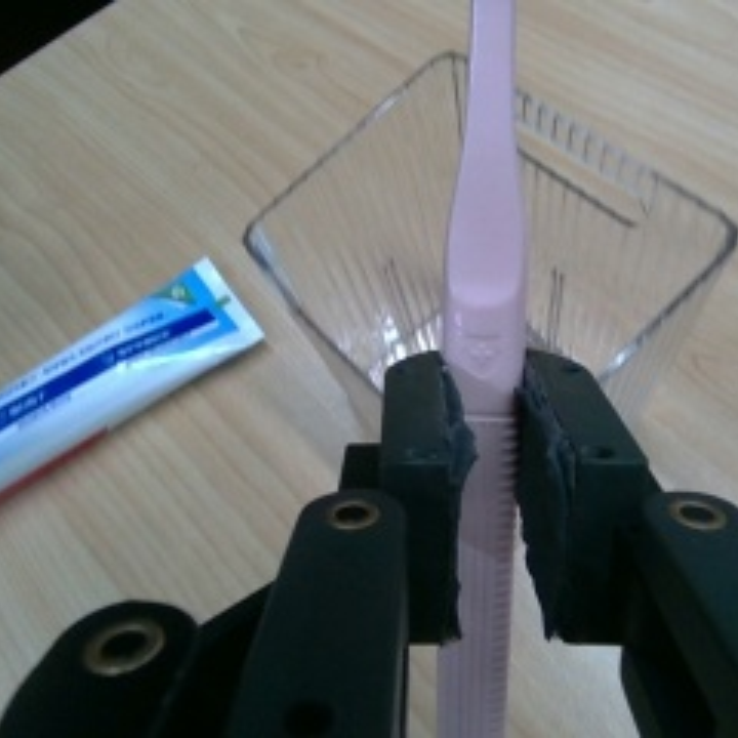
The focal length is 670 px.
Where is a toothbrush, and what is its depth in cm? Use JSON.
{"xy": [484, 665], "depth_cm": 10.7}
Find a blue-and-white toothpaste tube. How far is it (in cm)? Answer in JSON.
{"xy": [186, 330], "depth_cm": 30.0}
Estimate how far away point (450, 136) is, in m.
0.232
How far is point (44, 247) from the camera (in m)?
0.358
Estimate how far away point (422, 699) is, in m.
0.229
